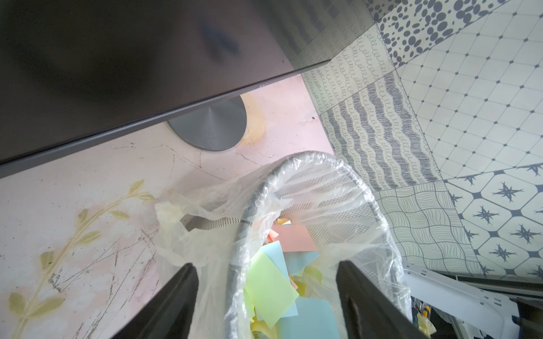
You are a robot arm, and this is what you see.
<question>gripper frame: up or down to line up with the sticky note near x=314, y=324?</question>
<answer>down</answer>
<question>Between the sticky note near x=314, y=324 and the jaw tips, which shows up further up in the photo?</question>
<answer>the jaw tips</answer>
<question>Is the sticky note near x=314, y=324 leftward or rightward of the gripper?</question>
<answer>right</answer>
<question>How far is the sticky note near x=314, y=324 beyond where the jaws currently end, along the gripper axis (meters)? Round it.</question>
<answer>0.06</answer>
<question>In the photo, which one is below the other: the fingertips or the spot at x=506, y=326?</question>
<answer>the spot at x=506, y=326</answer>
